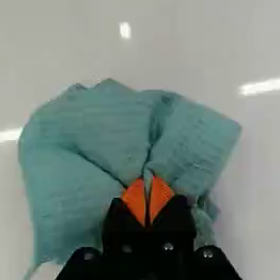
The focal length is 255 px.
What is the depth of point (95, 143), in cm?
18.1
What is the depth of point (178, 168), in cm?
17.5
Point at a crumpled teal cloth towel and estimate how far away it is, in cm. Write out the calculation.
Pixel: (76, 141)
Edges: (24, 182), (221, 172)
Span in the image = sqrt((221 - 24)^2 + (182 - 172)^2) = 197 px
Actual span: about 14.0 cm
Distance from the camera = focal length * actual span / span in the image = 255 * 14.0 / 197 = 18.1 cm
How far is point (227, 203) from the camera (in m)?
0.207
